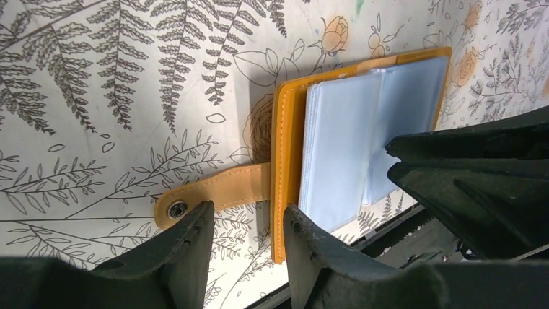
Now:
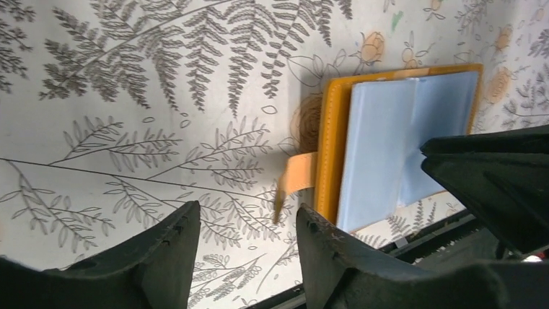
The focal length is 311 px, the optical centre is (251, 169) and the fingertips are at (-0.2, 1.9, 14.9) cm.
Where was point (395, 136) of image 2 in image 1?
[358, 136]
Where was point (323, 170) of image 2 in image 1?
[278, 180]
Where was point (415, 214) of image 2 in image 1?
[383, 207]
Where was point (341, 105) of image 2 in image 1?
[295, 111]
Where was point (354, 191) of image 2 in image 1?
[314, 200]
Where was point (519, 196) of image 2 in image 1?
[491, 204]
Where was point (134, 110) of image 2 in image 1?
[33, 138]
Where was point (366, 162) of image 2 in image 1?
[326, 168]
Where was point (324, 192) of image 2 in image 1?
[281, 202]
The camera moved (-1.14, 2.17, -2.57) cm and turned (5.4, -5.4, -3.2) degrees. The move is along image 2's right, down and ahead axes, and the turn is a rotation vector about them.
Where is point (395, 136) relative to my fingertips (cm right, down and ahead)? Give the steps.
In image 1: (358, 136)
Lens distortion: small
Without the rotation = (358, 136) rotated by (-5.4, 5.4, 3.2) degrees = (392, 172)
Parallax in y = 172 - 136 = 36 px
Pixels from centre = 172 - 169 = 3 px
Depth = (focal length * move down - pixels from centre * move ahead) / parallax = (311 * 2.17 - 3 * (-2.57)) / 36 = (674.87 - (-7.71)) / 36 = 682.58 / 36 = 19.0 cm
Right of the camera = (x - centre x) * depth / focal length = (395 - 251) * 19.0 / 311 = 8.8 cm
Down from the camera = (y - centre y) * depth / focal length = (136 - 169) * 19.0 / 311 = -2.0 cm
Offset = (right, down, depth) - fingertips = (8.8, -2.0, 19.0) - (-0.2, 1.9, 14.9) = (9.0, -3.9, 4.1) cm
Would closing now pinch that exact spot? no
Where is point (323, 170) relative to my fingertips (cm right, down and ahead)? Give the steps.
In image 1: (278, 180)
Lens distortion: small
Without the rotation = (278, 180) rotated by (-5.4, 5.4, 3.2) degrees = (307, 212)
Parallax in y = 212 - 170 = 42 px
Pixels from centre = 212 - 169 = 43 px
Depth = (focal length * move down - pixels from centre * move ahead) / parallax = (311 * 2.17 - 43 * (-2.57)) / 42 = (674.87 - (-110.51)) / 42 = 785.38 / 42 = 18.7 cm
Right of the camera = (x - centre x) * depth / focal length = (323 - 251) * 18.7 / 311 = 4.3 cm
Down from the camera = (y - centre y) * depth / focal length = (170 - 169) * 18.7 / 311 = 0.1 cm
Offset = (right, down, depth) - fingertips = (4.3, 0.1, 18.7) - (-0.2, 1.9, 14.9) = (4.5, -1.8, 3.8) cm
Would closing now pinch that exact spot? no
